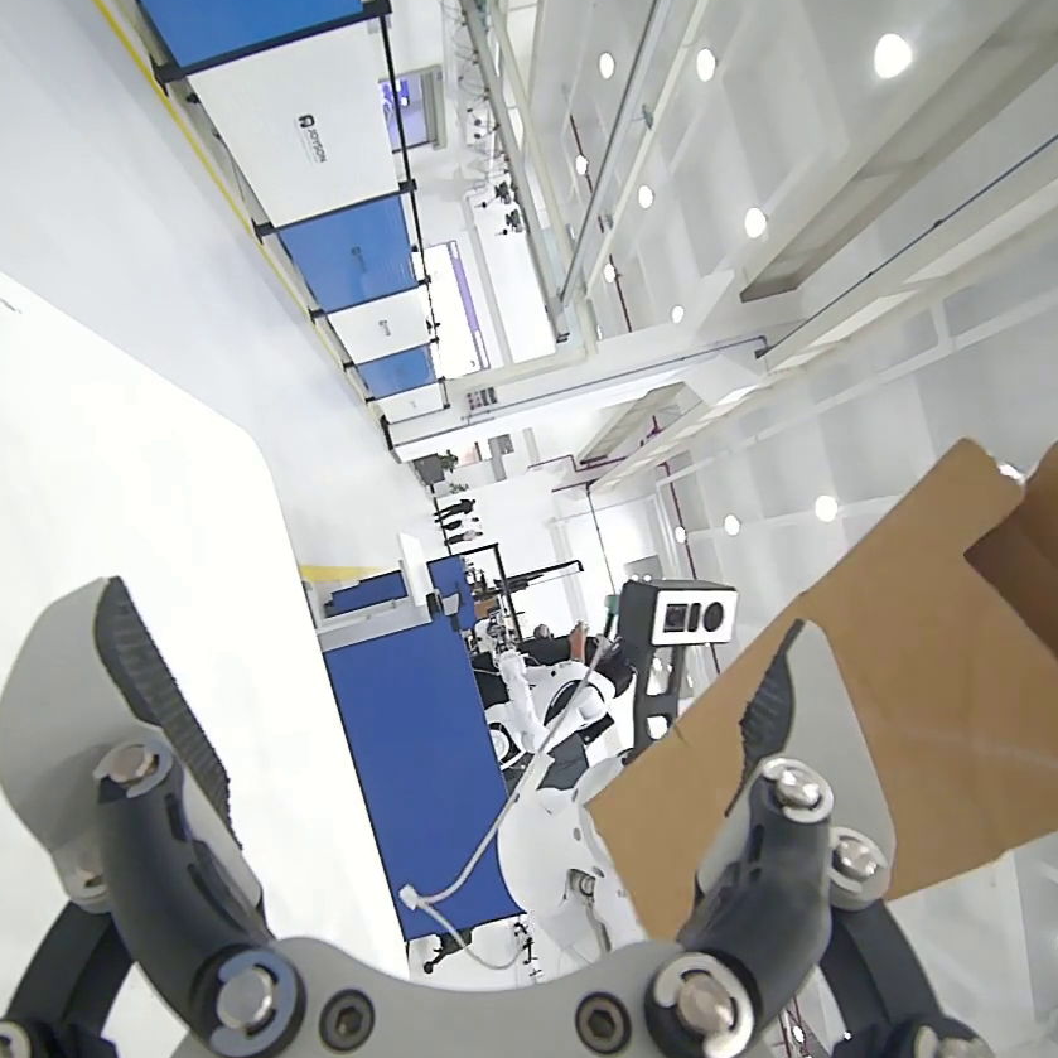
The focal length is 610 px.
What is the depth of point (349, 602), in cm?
325.5
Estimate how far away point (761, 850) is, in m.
0.079
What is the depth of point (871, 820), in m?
0.087
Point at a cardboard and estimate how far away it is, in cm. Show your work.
Pixel: (967, 621)
Endpoints: (829, 570), (969, 869)
Span in the image = √((969 − 829)² + (869 − 570)²) = 330 px
True span ≈ 9.5 cm
Distance = focal length × true span ÷ span in the image = 610 × 9.5 ÷ 330 = 17.6 cm
